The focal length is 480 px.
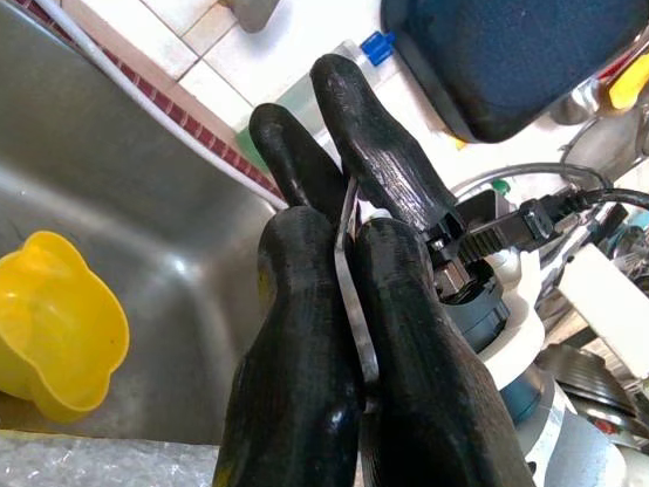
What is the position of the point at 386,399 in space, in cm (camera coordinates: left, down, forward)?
(-0.8, 2.0, 6.1)

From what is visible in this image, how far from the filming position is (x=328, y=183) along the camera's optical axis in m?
0.158

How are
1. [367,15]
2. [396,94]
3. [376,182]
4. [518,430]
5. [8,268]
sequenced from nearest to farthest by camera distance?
[376,182] → [518,430] → [8,268] → [367,15] → [396,94]

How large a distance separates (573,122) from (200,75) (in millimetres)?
542

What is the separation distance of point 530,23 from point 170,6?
1.241ft

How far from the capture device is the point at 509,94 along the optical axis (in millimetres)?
558

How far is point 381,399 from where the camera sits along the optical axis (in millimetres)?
62

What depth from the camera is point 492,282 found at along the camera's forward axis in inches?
6.76

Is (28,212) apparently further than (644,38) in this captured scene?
No

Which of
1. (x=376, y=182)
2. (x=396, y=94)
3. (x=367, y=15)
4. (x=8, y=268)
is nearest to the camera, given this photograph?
(x=376, y=182)

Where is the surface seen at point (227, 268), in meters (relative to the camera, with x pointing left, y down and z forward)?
(0.113, 0.030, 0.548)

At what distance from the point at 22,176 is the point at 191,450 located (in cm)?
34.0

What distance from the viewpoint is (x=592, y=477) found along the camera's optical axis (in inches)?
6.86

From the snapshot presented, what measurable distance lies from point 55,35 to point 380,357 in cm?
38.1

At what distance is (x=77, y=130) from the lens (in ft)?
1.280

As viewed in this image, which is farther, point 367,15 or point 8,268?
point 367,15

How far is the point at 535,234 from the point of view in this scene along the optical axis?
0.166m

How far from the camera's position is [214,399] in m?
0.476

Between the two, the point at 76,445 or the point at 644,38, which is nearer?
the point at 76,445

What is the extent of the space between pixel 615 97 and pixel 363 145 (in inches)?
26.68

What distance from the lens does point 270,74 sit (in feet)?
1.741

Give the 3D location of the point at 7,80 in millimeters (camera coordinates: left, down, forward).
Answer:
(236, -122, 338)

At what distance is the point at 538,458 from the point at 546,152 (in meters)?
0.720
